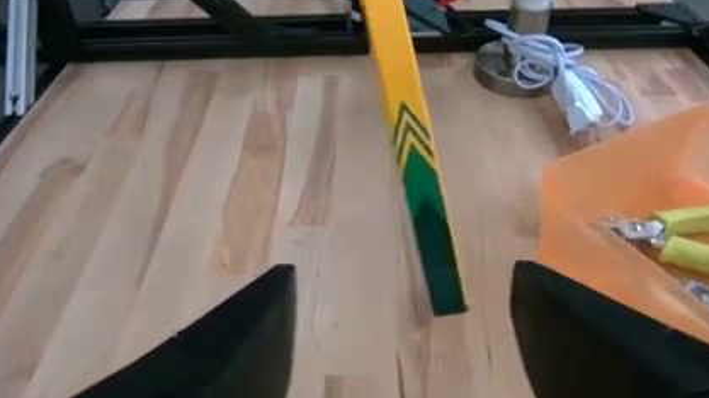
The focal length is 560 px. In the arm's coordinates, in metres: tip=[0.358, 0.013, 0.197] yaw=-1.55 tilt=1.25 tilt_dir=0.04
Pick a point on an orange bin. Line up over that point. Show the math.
Orange bin: pixel (703, 159)
Going straight down, the gripper lands: below the picture
Gap right in the picture ≈ 0.249 m
Gap up in the picture ≈ 0.285 m
Picture right, in the arm's axes = (cos(yaw), sin(yaw)) = (cos(-1.55), sin(-1.55)) = (0.021, -1.000)
Picture up, in the arm's axes = (-sin(yaw), cos(yaw)) = (1.000, 0.021)
Move = gap right × picture right + gap up × picture up = 0.249 × (0.021, -1.000) + 0.285 × (1.000, 0.021) = (0.290, -0.243) m
Goal = tip + move = (0.358, 0.013) + (0.290, -0.243) = (0.648, -0.230) m
Length of the move = √(0.290² + (-0.243)²) = 0.378 m
Lined up to begin with (within 0.02 m)? 0.378 ≥ 0.02, so no
